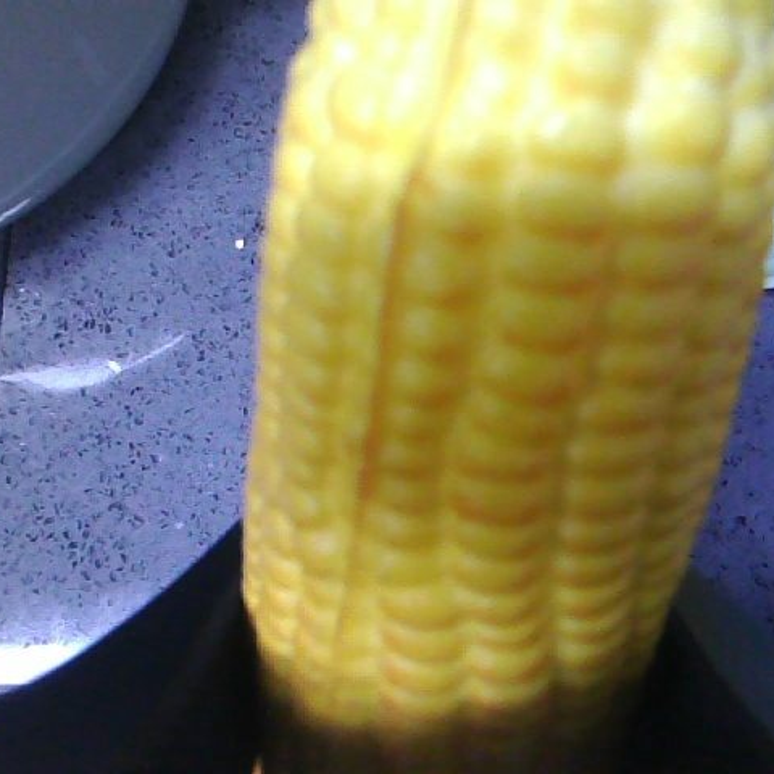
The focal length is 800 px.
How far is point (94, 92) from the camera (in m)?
0.235
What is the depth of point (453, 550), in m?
0.073
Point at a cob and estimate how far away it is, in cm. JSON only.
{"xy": [521, 210], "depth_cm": 6.1}
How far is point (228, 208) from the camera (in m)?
0.261
